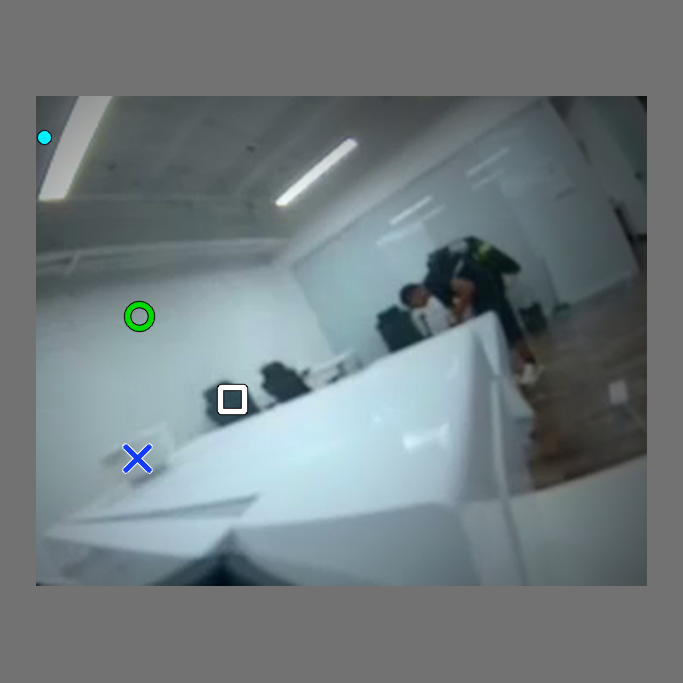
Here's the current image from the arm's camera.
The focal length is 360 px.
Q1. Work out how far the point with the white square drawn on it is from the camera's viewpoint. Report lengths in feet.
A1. 10.6

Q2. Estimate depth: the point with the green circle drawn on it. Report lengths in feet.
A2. 11.5

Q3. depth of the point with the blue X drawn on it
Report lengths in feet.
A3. 1.1

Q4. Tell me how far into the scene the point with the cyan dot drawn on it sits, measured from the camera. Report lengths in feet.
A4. 7.3

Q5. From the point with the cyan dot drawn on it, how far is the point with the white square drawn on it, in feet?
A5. 9.9

